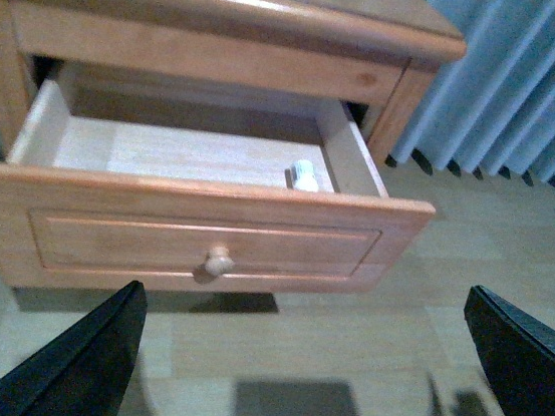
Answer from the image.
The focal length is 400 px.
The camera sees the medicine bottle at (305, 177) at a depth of 44.8 cm.
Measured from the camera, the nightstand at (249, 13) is 34.5 cm away.
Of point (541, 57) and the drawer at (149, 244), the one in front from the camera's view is the drawer at (149, 244).
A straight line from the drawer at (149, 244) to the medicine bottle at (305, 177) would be 20.4 cm long.
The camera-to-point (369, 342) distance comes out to 70.8 cm.
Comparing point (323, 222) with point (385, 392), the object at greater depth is point (385, 392).
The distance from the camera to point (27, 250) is 29.1 cm.
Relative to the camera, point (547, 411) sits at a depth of 7.5 cm.
